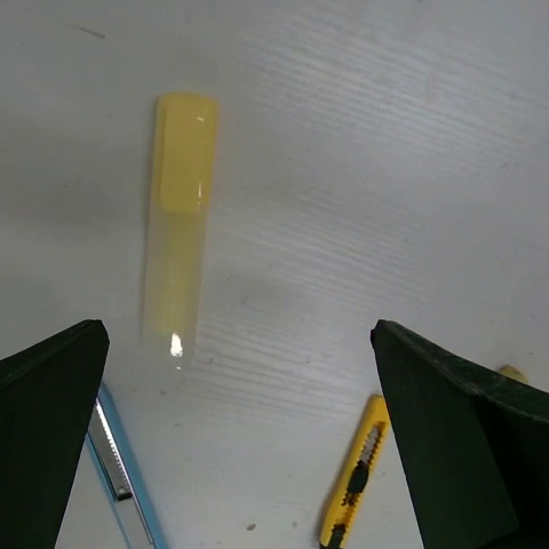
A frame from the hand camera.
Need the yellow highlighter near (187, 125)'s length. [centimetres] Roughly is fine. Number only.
12
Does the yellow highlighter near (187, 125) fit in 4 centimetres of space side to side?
Yes
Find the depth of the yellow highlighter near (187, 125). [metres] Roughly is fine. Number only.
0.17
